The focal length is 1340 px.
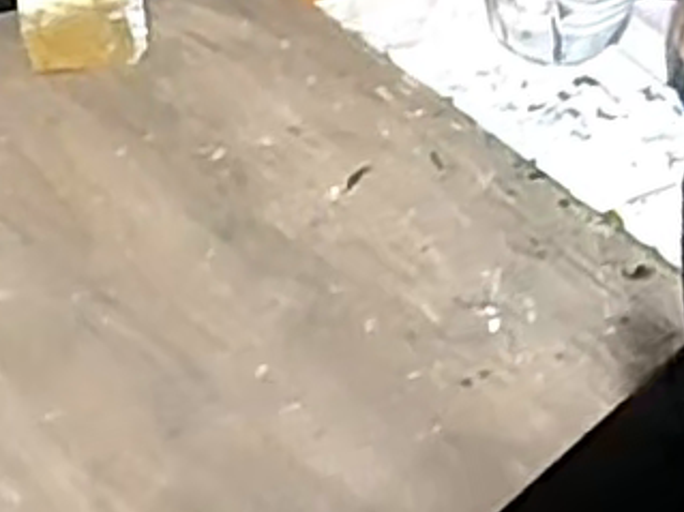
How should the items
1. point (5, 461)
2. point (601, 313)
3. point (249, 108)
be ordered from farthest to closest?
point (249, 108)
point (601, 313)
point (5, 461)

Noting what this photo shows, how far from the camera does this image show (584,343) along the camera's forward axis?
0.500m

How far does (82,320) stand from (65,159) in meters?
0.085

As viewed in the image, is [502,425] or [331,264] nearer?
[502,425]

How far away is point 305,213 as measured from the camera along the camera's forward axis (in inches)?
21.31

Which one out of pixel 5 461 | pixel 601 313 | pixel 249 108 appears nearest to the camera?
pixel 5 461

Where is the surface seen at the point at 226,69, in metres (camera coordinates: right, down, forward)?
(-0.051, -0.082, 0.590)

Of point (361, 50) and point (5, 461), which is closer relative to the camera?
point (5, 461)

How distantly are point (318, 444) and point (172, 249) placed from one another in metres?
0.109

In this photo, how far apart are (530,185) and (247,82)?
132 millimetres

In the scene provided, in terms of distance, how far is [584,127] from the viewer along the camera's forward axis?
0.596m

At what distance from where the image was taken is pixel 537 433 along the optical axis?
18.32 inches

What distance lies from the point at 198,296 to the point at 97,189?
7.0 centimetres

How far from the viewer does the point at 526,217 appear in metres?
0.546

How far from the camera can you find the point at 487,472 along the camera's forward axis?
1.495 ft

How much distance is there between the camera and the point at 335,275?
0.519 meters

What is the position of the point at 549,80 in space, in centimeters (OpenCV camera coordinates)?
(9.6, -8.1, 62.0)

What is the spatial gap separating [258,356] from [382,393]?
49 mm

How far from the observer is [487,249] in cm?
53.1

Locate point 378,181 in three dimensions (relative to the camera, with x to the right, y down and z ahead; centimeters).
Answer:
(1.5, -3.1, 55.4)

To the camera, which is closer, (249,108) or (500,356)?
(500,356)

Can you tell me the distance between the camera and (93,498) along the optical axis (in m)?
0.452

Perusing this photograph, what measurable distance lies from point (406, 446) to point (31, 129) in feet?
0.719
